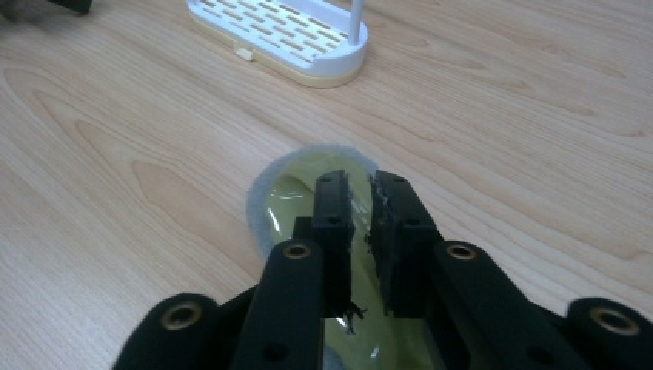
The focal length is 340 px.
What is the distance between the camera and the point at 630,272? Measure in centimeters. 18.5 centimetres
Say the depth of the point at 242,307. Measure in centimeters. 6.8 centimetres
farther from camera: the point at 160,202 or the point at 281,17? The point at 281,17
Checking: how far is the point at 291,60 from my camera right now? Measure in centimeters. 24.4 centimetres
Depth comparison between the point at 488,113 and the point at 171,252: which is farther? The point at 488,113
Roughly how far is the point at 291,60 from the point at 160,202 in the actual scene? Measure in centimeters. 13.3 centimetres
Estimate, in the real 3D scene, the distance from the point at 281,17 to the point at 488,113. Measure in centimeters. 18.2 centimetres
